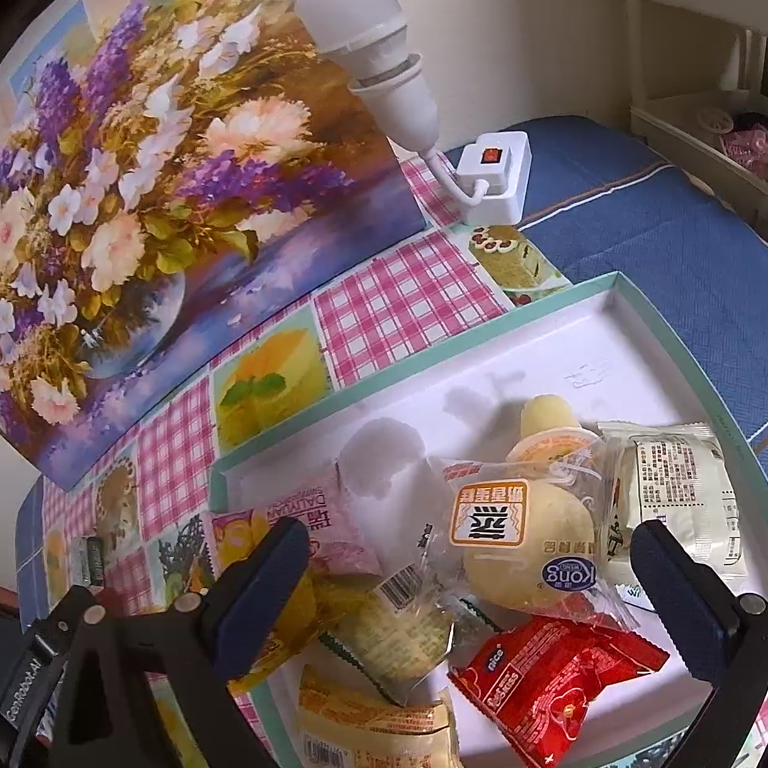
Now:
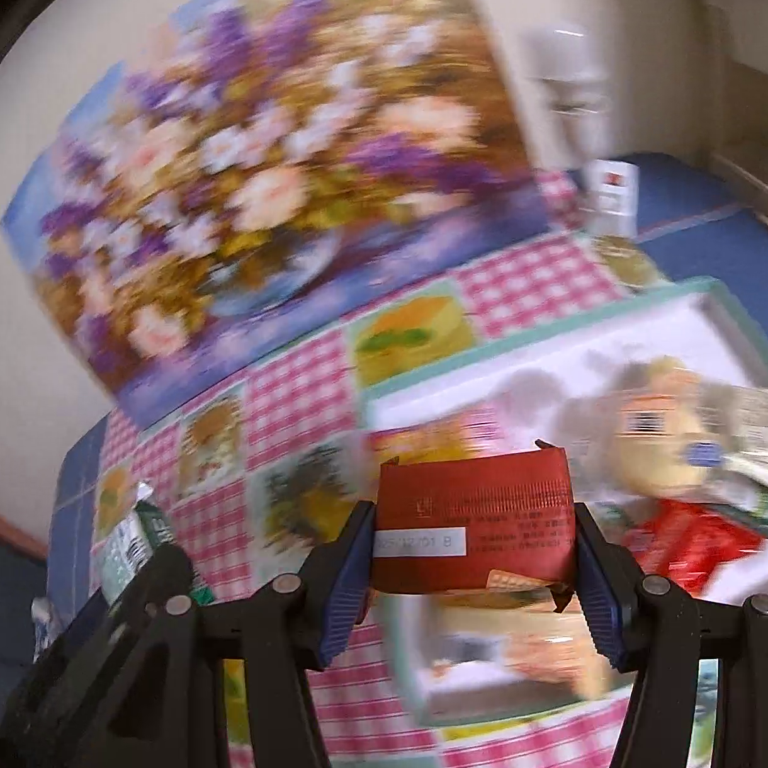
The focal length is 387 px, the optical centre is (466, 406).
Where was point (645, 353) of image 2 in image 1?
[524, 386]
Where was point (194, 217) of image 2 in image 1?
[53, 285]
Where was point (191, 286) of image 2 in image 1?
[68, 354]
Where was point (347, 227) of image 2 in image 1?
[191, 269]
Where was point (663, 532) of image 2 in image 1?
[520, 653]
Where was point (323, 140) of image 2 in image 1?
[151, 178]
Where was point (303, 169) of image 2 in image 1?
[136, 215]
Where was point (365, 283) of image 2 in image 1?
[224, 324]
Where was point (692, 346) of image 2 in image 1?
[591, 369]
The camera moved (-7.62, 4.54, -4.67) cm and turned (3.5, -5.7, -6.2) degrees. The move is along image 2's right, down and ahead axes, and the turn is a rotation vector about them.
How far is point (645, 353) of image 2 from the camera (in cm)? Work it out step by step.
In image 1: (524, 386)
Lens distortion: too large to triangulate
Depth by eye ≈ 26.2 cm
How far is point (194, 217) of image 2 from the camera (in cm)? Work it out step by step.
In image 1: (53, 285)
Lens distortion: too large to triangulate
Depth by eye ≈ 26.5 cm
